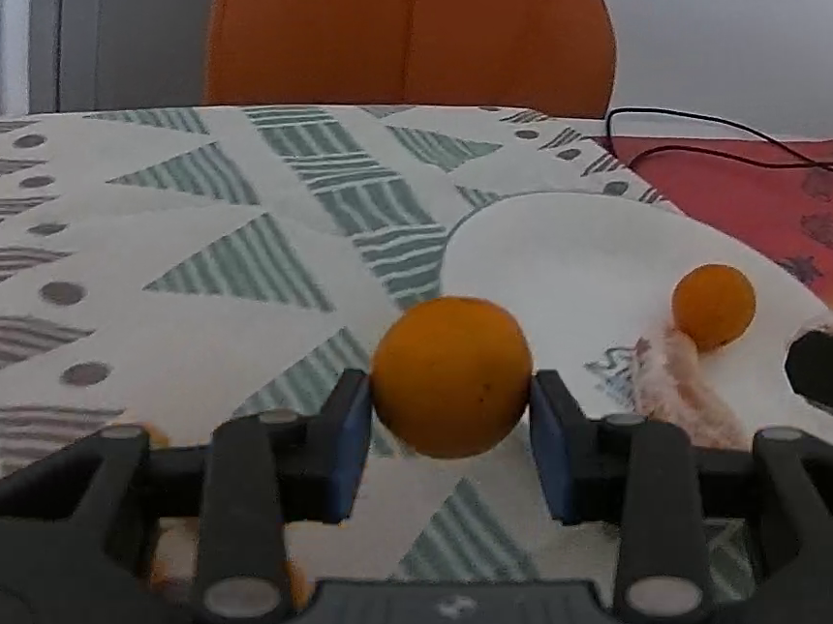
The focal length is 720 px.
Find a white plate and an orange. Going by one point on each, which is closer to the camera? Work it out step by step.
White plate: at (588, 271), depth ~ 34.7 cm
Orange: at (453, 363), depth ~ 13.6 cm
Depths: 13.6 < 34.7
Answer: orange
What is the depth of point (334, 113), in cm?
46.8
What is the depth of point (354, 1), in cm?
69.5
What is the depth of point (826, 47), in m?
0.822
